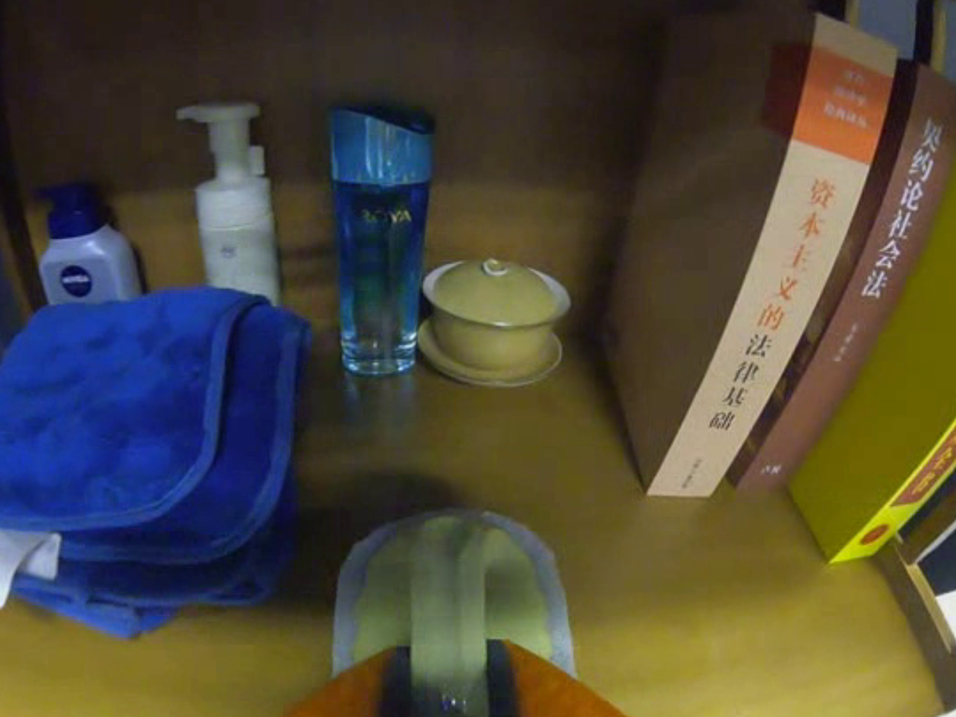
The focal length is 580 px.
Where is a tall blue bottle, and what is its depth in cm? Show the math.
Pixel: (379, 239)
Edge pixels: (335, 241), (424, 241)
Span in pixels = 424 − 335 = 89 px
True span ≈ 4.7 cm
Depth = focal length × true span ÷ span in pixels = 580 × 4.7 ÷ 89 = 30.6 cm
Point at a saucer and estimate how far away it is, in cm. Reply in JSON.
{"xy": [500, 377], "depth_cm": 34.1}
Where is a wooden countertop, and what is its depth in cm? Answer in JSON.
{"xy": [710, 618], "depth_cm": 23.3}
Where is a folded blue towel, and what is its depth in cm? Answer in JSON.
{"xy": [117, 450], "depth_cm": 20.1}
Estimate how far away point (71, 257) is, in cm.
28.5
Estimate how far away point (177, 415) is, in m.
0.209
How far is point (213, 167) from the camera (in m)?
0.299
